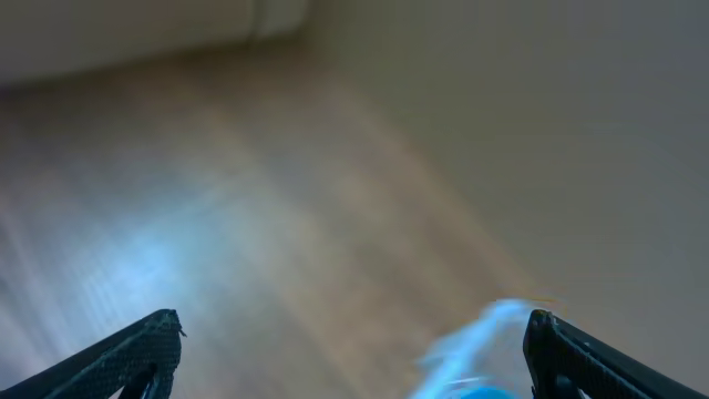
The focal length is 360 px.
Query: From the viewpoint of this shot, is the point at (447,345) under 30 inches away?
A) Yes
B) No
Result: A) Yes
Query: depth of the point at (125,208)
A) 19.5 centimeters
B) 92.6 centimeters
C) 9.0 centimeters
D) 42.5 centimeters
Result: D) 42.5 centimeters
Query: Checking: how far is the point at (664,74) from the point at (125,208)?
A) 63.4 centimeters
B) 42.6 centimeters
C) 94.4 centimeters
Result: A) 63.4 centimeters
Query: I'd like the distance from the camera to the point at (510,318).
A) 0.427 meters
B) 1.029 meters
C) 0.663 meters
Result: A) 0.427 meters
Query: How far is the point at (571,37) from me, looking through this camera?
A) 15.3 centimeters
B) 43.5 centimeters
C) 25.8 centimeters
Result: B) 43.5 centimeters
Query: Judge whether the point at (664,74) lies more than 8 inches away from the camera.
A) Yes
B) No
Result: A) Yes
